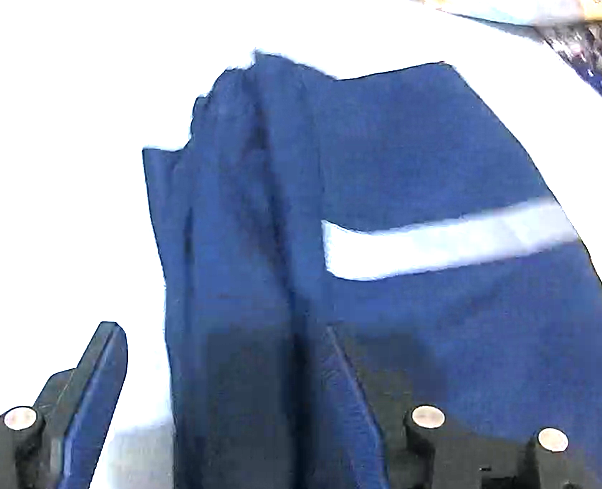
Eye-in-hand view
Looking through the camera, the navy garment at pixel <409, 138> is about 0.268 metres away.
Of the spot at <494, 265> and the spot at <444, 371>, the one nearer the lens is the spot at <444, 371>.
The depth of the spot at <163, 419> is 0.185 metres.
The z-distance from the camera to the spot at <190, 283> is 0.186 metres.
